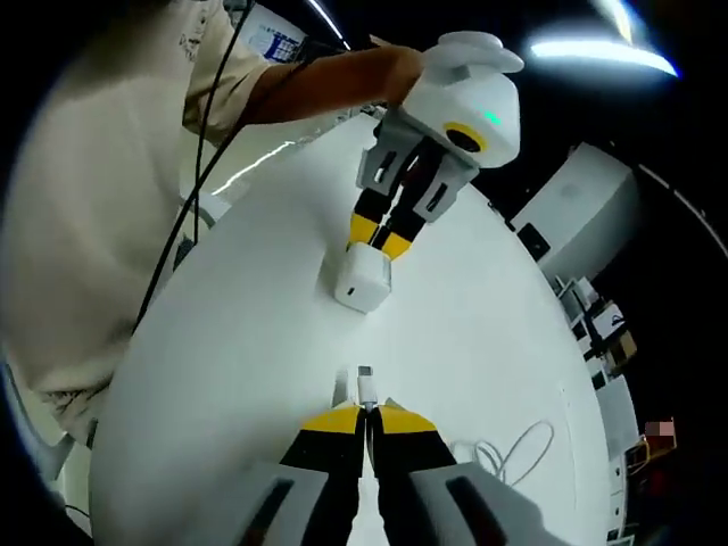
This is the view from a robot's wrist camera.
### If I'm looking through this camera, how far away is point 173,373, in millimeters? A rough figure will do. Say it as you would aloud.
eighty-seven millimetres

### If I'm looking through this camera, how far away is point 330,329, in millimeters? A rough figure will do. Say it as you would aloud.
one hundred sixty-three millimetres

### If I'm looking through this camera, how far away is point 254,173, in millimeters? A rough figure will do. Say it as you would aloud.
one thousand five hundred eighty-seven millimetres

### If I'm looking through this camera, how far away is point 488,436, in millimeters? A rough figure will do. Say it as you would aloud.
one hundred seventy-four millimetres

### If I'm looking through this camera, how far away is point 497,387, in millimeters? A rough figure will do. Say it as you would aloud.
two hundred twenty-seven millimetres

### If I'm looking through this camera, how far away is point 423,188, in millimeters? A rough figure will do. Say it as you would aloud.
one hundred seventy-two millimetres

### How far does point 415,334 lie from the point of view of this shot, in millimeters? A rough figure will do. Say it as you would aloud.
two hundred seven millimetres

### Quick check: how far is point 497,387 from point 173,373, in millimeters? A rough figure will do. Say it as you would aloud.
two hundred ninety-one millimetres

